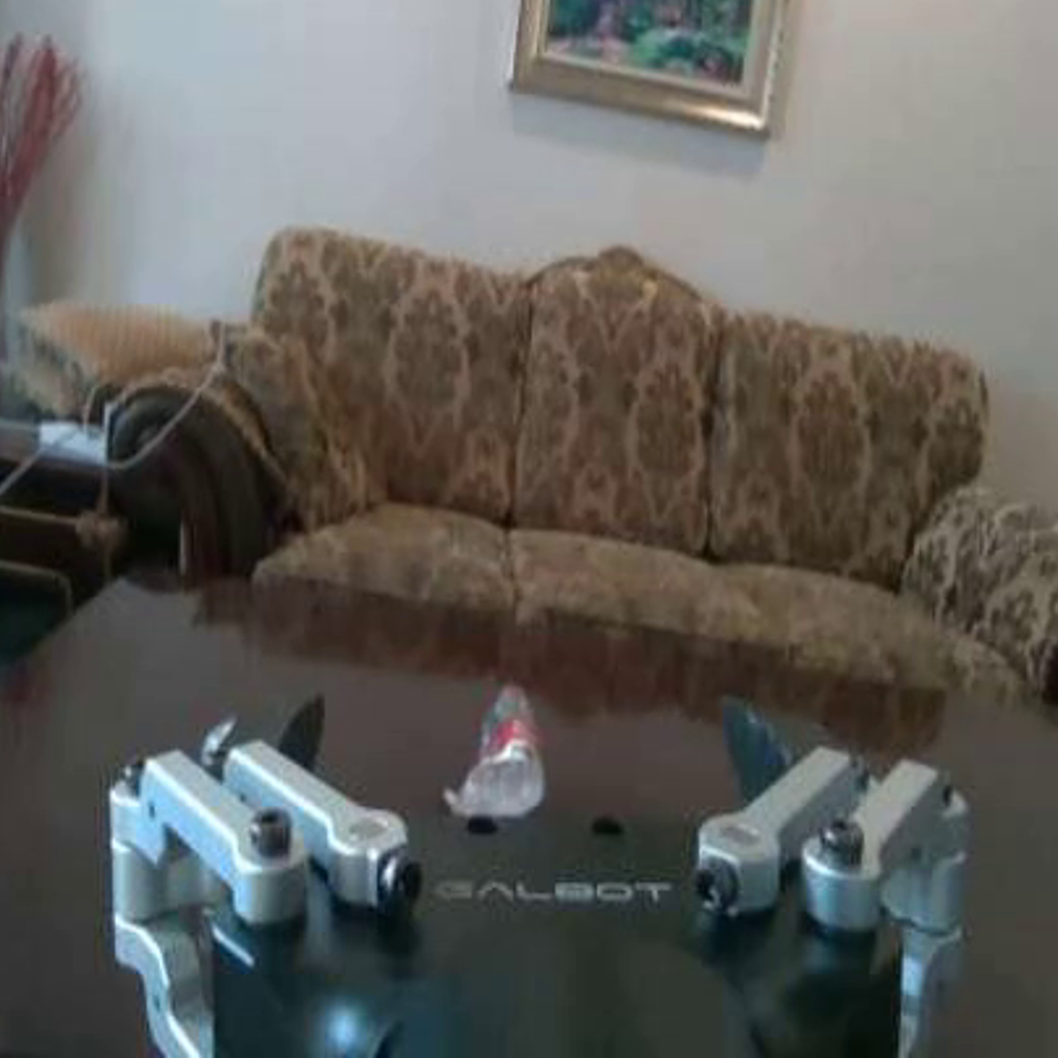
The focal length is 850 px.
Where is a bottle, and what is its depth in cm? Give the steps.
Pixel: (504, 784)
Endpoints: (480, 748), (543, 780)
Apparent size = √((543 − 480)² + (780 − 748)²) = 71 px
Physical size ≈ 6.7 cm
Depth = focal length × physical size / apparent size = 850 × 6.7 / 71 = 80.2 cm
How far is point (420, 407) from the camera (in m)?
2.329
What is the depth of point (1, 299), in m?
2.625
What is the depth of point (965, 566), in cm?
212.7
